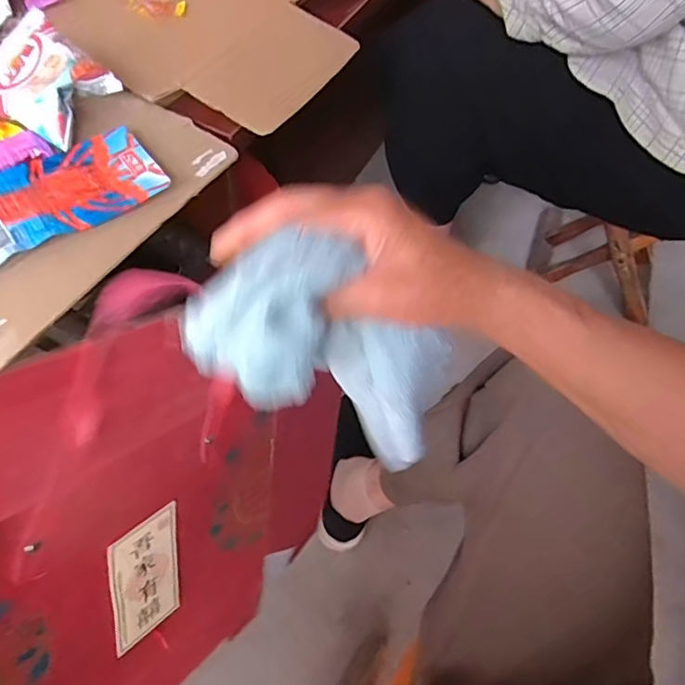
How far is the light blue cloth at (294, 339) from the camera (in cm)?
30.9
